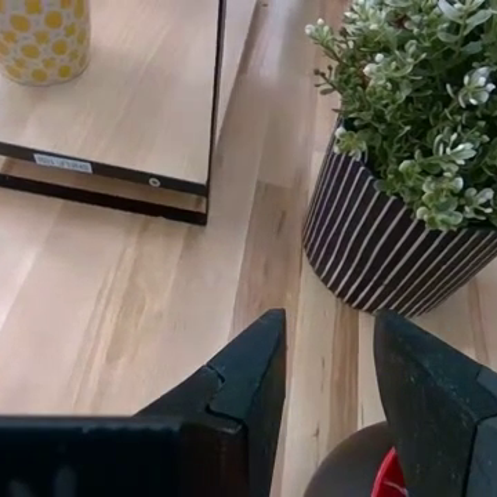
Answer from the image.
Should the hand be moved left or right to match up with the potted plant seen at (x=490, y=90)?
right
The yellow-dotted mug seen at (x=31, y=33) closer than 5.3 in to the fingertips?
no
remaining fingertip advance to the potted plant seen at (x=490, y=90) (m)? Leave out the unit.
0.092
